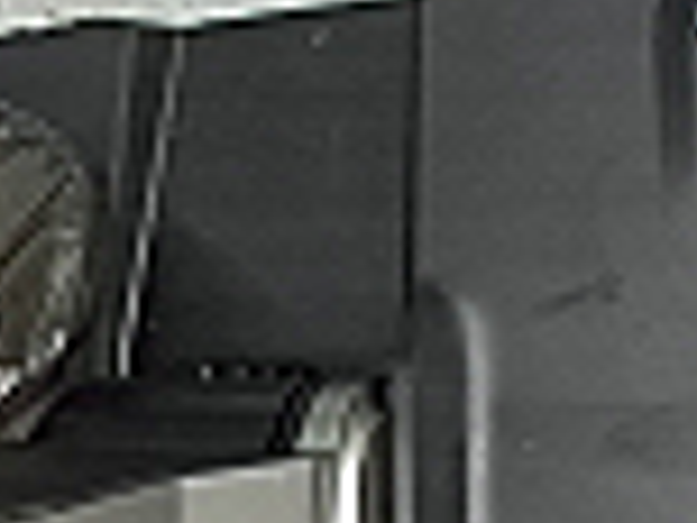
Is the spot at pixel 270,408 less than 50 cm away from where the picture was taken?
yep

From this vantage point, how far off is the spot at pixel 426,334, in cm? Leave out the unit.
41.6

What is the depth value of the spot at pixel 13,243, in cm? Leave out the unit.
35.6

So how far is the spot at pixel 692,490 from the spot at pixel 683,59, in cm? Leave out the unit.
20.6

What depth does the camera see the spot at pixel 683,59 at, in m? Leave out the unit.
0.400

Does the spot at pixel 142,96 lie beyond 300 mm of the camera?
yep

